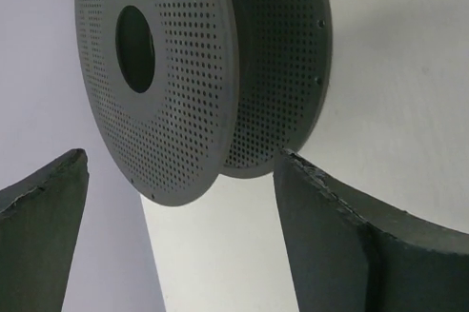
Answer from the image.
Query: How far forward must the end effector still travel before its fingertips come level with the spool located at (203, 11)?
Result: About 7.1 cm.
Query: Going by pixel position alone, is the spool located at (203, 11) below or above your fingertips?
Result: Above.
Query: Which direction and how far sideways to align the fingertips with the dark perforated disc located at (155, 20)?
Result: Left by 1.7 cm.
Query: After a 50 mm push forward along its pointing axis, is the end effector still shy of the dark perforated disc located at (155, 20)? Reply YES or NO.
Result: YES.
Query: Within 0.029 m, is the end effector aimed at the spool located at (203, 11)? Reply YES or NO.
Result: YES.
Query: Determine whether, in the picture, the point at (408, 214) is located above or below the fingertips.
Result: Below.
